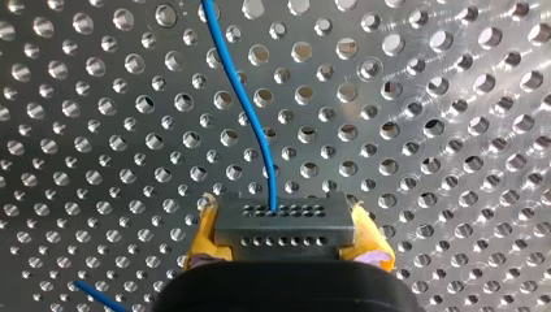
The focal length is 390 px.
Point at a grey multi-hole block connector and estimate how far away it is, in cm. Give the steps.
Position in the image: (303, 230)
Edges: (214, 227), (352, 225)
Size in pixels = sqrt((352 - 214)^2 + (227 - 225)^2) = 138 px
True size ≈ 4.0 cm
Distance from the camera = focal length * true size / size in pixels = 390 * 4.0 / 138 = 11.3 cm
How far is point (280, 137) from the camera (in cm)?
19.8
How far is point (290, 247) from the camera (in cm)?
11.4
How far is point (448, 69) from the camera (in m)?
0.176
